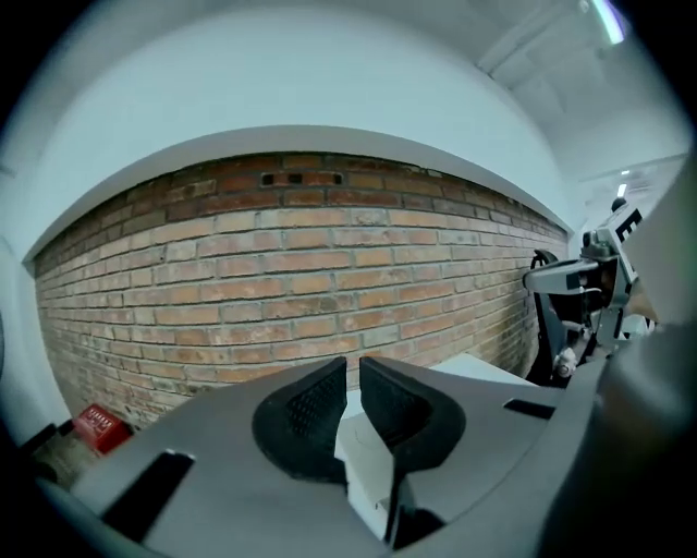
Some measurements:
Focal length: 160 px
For my depth test, please say which of pixel (502, 271) and pixel (210, 189) is the farther object. Answer: Pixel (502, 271)
Distance of pixel (235, 205) from the lens in cm? A rough figure will do. Answer: 36 centimetres
What depth would a depth sensor at the camera report for pixel (447, 359) in cm? A rough figure will do. Answer: 52 centimetres
Judging by depth only, is pixel (415, 234) nearer to the viewer than pixel (492, 284)? Answer: Yes
how far away is pixel (405, 150) from the camera in this shot
(in cm) A rough figure will do. Answer: 37 centimetres
